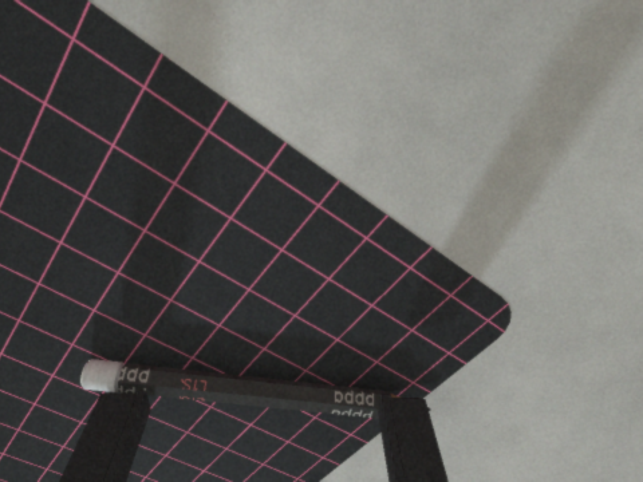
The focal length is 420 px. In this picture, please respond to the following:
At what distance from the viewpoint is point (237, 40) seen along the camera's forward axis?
0.09 metres

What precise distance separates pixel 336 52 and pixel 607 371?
0.14 metres

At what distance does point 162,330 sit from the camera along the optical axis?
0.423 ft

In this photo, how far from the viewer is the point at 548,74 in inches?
3.93

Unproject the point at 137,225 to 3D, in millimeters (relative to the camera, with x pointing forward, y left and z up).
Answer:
(111, 49, 4)

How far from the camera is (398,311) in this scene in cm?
13.1

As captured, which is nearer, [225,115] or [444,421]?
[225,115]

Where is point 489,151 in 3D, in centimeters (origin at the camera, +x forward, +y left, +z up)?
(10.8, -4.2, 2.2)

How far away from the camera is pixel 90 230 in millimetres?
111

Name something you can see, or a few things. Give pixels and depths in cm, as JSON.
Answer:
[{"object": "pencil", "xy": [231, 388], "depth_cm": 13.3}]

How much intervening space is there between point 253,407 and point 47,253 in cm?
8.3

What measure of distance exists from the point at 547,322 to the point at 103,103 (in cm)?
14.0

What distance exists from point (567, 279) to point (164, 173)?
0.387ft

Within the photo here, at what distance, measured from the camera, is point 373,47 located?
0.09 m

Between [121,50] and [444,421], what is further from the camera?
[444,421]

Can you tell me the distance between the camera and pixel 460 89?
0.10 metres

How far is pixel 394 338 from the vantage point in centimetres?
13.6
